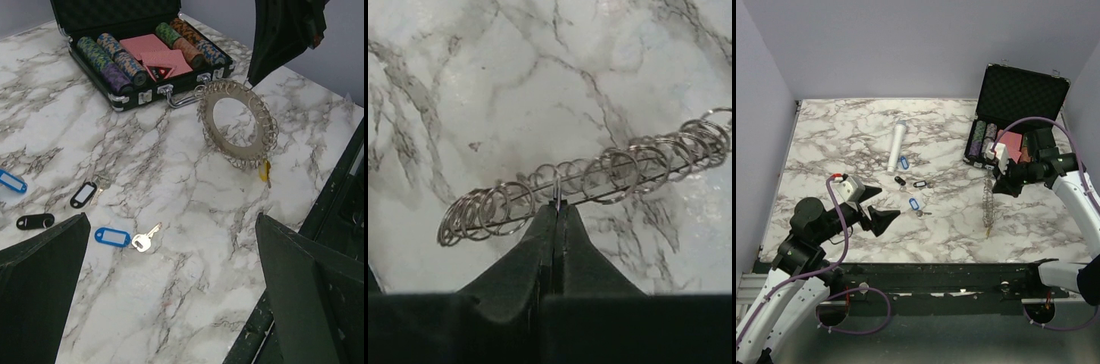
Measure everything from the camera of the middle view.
Pixel x=369, y=342 or pixel x=486, y=159, which one's closer?
A. pixel x=369, y=342
B. pixel x=486, y=159
Answer: A.
What depth does the camera see pixel x=403, y=284 at?
A. 2.8 inches
B. 13.1 inches
C. 6.1 inches
Answer: B.
distance camera pixel x=436, y=98
A. 22.0 inches
B. 12.0 inches
Answer: B.
Pixel x=625, y=244: less than 30 inches from camera?
A. No
B. Yes
Answer: B.
